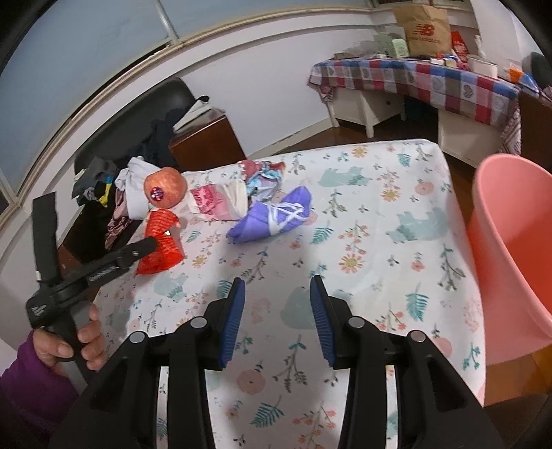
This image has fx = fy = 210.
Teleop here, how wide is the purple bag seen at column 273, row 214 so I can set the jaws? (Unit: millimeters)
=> 36 millimeters
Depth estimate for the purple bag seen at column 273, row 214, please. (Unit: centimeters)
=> 21.8 centimeters
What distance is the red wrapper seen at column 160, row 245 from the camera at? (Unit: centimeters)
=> 23.8 centimeters
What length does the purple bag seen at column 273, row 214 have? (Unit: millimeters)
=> 97 millimeters
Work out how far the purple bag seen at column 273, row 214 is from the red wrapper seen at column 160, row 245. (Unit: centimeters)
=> 14.8 centimeters
